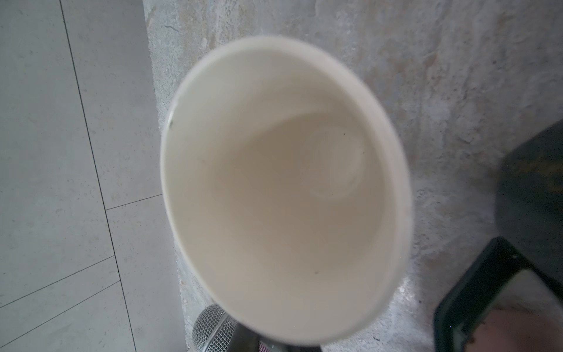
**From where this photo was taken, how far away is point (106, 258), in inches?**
10.0 in, roughly.

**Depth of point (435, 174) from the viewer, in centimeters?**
About 11.7 cm from the camera.

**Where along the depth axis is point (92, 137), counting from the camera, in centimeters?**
22.5 cm.

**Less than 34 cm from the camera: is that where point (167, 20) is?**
Yes

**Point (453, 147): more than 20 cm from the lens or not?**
No

